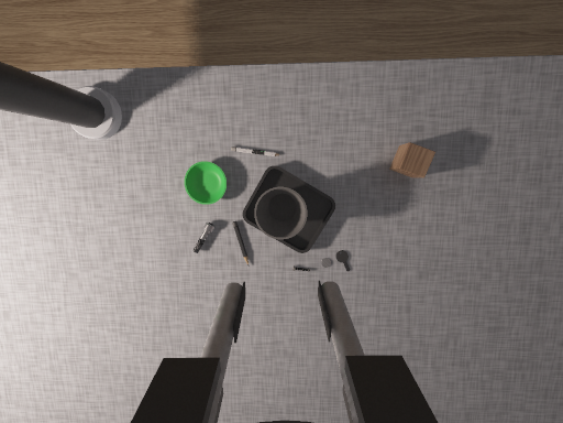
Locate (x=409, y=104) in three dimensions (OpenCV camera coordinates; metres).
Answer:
(0.225, -0.188, 0.448)

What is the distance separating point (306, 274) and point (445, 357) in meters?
0.326

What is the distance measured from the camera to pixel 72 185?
1.615 ft

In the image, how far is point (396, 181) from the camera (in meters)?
0.467

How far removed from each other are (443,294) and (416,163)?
26.6 cm

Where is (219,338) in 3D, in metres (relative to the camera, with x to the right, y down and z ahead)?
(-0.027, 0.056, 0.113)

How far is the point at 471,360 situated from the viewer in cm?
50.8

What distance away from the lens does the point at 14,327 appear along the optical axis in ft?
1.767

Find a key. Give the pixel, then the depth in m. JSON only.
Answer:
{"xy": [343, 258], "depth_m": 0.487}

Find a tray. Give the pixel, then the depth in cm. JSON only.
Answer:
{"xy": [312, 197], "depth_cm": 47.4}

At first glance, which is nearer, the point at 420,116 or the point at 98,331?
the point at 420,116

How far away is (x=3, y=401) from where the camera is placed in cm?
56.5

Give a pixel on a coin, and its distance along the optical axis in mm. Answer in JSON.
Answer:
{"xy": [326, 262], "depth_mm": 491}

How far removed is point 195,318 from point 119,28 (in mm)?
1418

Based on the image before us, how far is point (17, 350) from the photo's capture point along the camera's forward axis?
0.546 meters

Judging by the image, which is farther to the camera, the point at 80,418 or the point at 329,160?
the point at 80,418

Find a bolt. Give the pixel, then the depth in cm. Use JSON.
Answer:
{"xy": [203, 236], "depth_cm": 48.0}

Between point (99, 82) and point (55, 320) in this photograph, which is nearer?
point (99, 82)

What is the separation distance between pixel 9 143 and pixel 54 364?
0.460 metres

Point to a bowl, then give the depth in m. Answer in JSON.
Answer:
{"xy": [205, 183], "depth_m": 0.477}

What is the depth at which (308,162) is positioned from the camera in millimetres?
469

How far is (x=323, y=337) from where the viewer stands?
51.4cm

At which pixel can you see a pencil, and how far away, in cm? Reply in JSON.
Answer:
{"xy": [240, 241], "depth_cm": 48.5}
